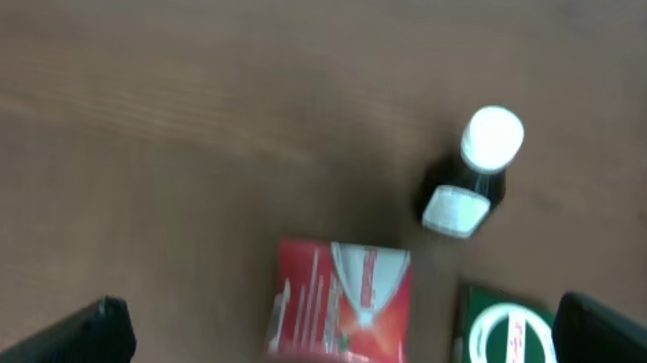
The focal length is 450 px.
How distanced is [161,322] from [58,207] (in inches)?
4.68

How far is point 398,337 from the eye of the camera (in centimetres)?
26.3

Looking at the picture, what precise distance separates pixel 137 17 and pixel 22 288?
0.262 metres

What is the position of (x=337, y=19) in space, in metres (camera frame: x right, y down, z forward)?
(0.014, -0.160, 0.432)

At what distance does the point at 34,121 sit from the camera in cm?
36.1

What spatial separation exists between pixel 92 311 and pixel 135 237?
248mm

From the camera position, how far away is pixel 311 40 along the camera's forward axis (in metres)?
0.417

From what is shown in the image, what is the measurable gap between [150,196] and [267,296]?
4.60 inches

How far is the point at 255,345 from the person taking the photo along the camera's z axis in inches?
11.26

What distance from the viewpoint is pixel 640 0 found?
18.47 inches

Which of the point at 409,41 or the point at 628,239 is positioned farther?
the point at 409,41

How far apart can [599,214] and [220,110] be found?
314 mm

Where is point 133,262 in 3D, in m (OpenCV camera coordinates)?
(-0.129, 0.055, 0.308)

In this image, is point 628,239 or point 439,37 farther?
point 439,37

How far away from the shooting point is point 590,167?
0.360m

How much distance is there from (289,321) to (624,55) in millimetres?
413

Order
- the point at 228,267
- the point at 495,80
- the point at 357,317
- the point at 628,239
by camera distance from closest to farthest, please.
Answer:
the point at 357,317 < the point at 228,267 < the point at 628,239 < the point at 495,80

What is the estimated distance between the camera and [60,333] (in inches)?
3.03

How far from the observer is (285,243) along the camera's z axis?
0.939ft

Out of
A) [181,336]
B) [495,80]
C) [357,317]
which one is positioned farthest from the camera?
[495,80]

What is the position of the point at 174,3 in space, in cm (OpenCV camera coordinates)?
(-14.7, -17.7, 43.4)

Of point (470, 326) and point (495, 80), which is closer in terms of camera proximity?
point (470, 326)

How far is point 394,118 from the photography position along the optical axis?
1.235 feet
